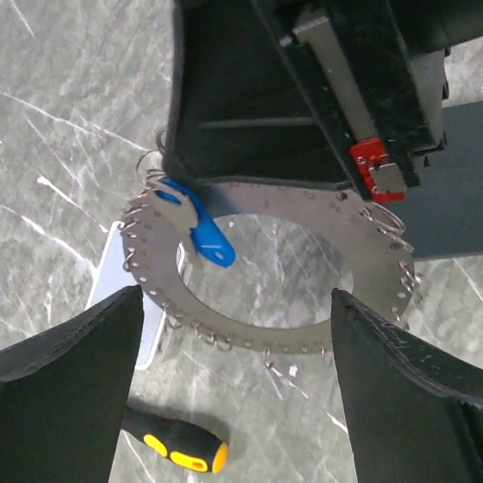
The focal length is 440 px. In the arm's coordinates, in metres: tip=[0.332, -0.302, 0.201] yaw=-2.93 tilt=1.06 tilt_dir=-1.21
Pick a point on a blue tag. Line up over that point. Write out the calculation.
Blue tag: pixel (212, 246)
Spot straight below the gripper: (312, 305)
Offset right in the picture: about -0.018 m
Offset up in the picture: about 0.021 m
Picture right, in the arm's axes = (cos(yaw), sin(yaw)) = (cos(-2.93), sin(-2.93)) = (-0.978, -0.210)
Picture up, in the arm's axes = (-sin(yaw), cos(yaw)) = (0.210, -0.978)
Move = offset right * picture right + offset up * picture up = -0.018 * (-0.978, -0.210) + 0.021 * (0.210, -0.978) = (0.022, -0.017) m
Target = tip + move = (0.332, -0.302) + (0.022, -0.017) = (0.354, -0.319) m
Distance to move = sqrt(0.022^2 + (-0.017)^2) = 0.028 m
Lined up to begin with (within 0.02 m)? 0.028 >= 0.02, so no
